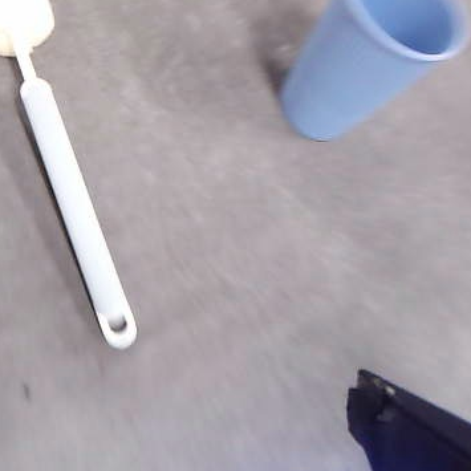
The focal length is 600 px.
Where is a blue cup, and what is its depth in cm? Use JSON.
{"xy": [396, 21], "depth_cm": 38.7}
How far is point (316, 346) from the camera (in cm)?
37.7
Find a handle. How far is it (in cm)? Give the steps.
Pixel: (112, 309)
Edge pixels: (29, 79), (125, 346)
Apparent span = sqrt((125 - 29)**2 + (346 - 79)**2) = 284 px
Physical span ~ 17.1 cm
Distance = focal length * physical span / apparent span = 600 * 17.1 / 284 = 36.1 cm
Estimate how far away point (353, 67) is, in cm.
36.2
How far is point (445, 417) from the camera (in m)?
0.091
